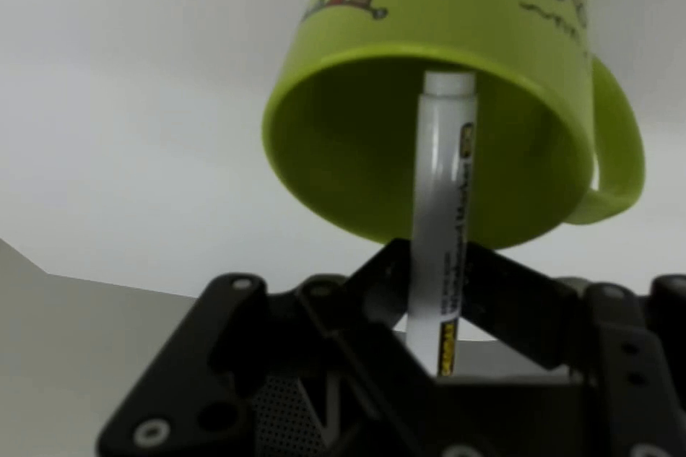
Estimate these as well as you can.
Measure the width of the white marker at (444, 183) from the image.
1.4 centimeters
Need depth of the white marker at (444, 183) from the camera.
13.4 centimeters
